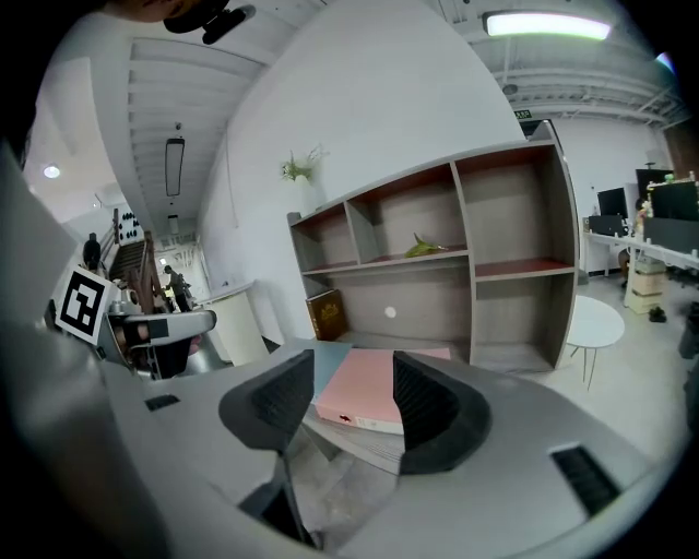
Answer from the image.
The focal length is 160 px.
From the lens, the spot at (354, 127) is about 516mm away.
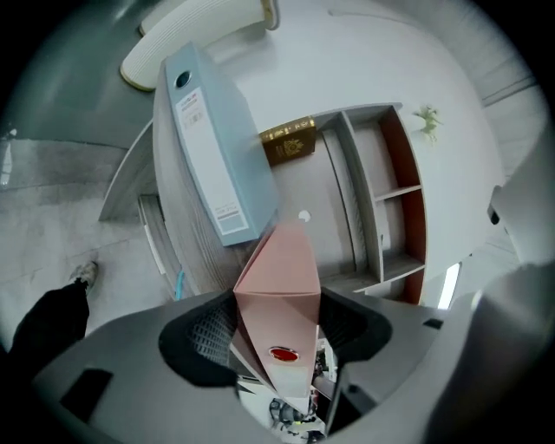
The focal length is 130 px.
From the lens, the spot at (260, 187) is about 216mm away.
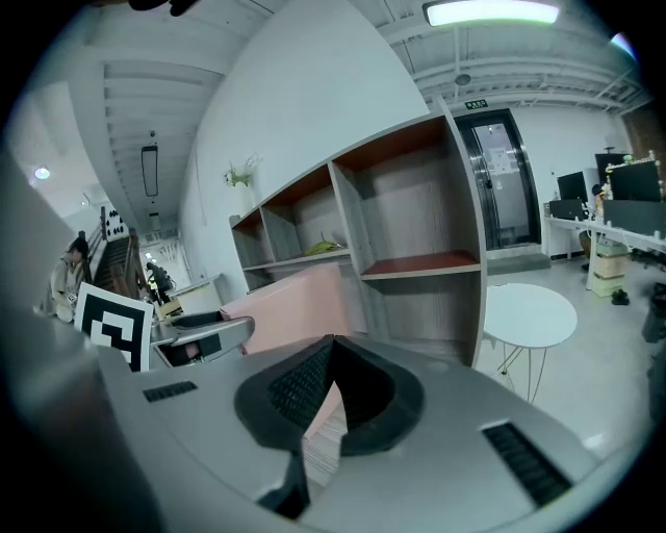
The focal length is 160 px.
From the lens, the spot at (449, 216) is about 326mm away.
